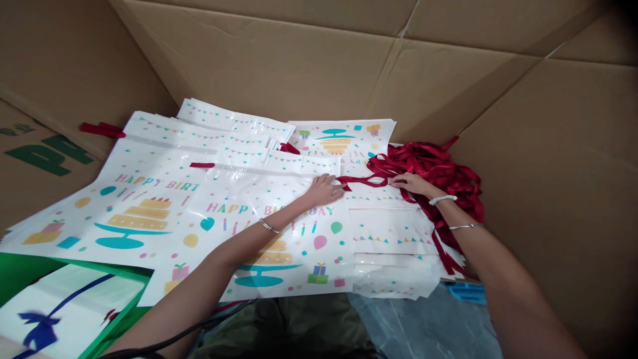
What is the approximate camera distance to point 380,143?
25.01 inches

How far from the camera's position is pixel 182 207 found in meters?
0.395

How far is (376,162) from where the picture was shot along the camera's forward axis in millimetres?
591

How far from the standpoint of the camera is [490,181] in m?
0.467

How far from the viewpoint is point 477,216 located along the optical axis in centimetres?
44.3

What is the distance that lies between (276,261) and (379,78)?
2.294 ft

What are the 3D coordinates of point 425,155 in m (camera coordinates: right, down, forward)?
(0.404, -0.126, 0.583)

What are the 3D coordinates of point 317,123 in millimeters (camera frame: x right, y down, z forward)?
(-1, -292, 605)

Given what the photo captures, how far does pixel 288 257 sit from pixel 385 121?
63.2cm

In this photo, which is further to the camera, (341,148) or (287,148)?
(341,148)

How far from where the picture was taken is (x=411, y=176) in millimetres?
451

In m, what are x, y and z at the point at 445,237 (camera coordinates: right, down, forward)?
(0.333, 0.199, 0.407)

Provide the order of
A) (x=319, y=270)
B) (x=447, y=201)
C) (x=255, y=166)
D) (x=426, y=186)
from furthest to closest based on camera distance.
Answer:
(x=255, y=166), (x=426, y=186), (x=447, y=201), (x=319, y=270)

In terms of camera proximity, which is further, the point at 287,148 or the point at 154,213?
the point at 287,148

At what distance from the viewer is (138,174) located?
1.486 feet

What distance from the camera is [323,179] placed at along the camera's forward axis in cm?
46.0

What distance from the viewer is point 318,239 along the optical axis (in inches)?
14.07

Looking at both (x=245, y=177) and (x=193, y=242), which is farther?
(x=245, y=177)

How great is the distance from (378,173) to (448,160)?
26.0 cm

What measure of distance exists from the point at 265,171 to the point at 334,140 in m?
0.346

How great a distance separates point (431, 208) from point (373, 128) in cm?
41.3

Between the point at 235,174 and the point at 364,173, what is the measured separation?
0.415 meters

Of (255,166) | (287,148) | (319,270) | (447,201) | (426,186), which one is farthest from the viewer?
(287,148)
